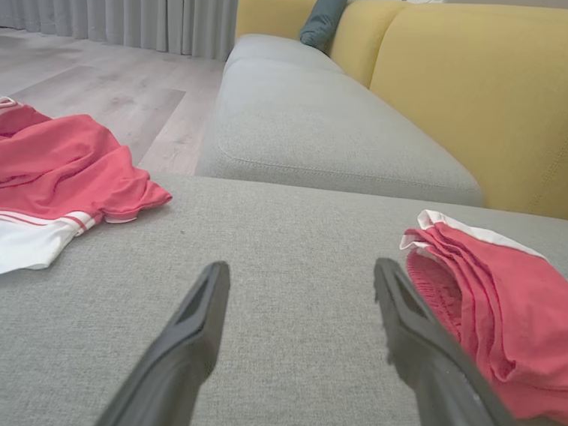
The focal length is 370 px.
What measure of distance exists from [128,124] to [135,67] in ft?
4.286

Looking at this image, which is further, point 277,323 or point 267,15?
point 267,15

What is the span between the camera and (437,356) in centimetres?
7.3

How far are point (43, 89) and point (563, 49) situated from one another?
2179 mm

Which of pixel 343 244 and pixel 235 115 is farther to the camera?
pixel 235 115

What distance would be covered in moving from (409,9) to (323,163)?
1.086 m

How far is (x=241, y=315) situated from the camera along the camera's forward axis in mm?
252

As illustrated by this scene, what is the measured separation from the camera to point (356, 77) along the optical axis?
1.758m

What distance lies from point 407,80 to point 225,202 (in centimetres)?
106.6

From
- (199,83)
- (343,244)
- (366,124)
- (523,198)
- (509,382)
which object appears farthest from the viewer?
(199,83)

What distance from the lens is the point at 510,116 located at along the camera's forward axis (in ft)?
2.407

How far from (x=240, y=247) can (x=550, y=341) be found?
0.767 ft

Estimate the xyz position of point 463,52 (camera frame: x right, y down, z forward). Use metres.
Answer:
(0.461, -0.414, 0.941)

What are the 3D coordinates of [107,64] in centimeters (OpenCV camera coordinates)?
(-122.8, -103.3, 265.8)

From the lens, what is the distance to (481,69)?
0.858 meters

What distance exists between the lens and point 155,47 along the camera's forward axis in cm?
351.9

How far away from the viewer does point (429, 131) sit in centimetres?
104.0

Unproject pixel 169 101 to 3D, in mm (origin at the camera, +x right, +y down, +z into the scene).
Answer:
(-629, -611, 2087)

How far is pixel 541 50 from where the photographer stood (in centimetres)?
68.9

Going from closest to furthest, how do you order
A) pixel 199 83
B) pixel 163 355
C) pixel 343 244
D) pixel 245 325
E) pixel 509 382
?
pixel 163 355
pixel 509 382
pixel 245 325
pixel 343 244
pixel 199 83

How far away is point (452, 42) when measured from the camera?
1.000 m

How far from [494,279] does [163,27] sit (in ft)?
12.643
